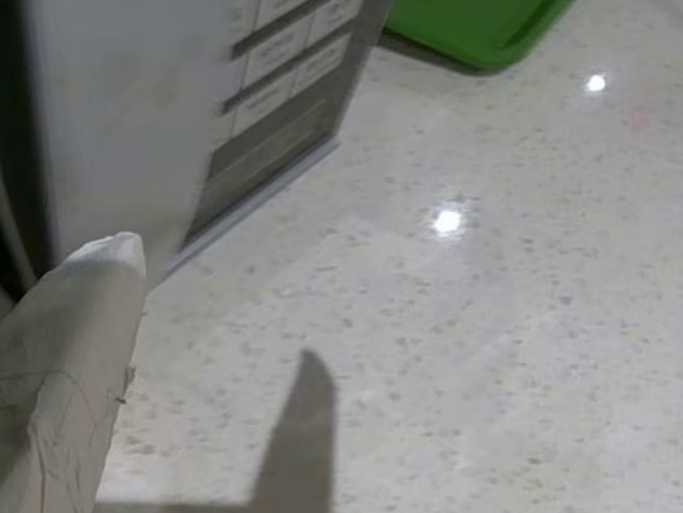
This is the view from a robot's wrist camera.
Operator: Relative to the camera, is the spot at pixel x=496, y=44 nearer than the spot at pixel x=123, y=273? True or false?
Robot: False.
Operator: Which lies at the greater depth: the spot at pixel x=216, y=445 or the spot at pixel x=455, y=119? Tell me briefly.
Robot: I'd go with the spot at pixel x=455, y=119.
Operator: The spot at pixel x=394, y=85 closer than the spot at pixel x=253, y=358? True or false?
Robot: False.
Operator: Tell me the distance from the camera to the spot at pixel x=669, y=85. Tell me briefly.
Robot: Roughly 42.0 centimeters from the viewpoint.
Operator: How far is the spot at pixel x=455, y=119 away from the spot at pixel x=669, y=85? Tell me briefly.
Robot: Estimated: 12.6 centimeters.
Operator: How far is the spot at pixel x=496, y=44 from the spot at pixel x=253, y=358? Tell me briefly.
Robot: Approximately 20.0 centimeters.
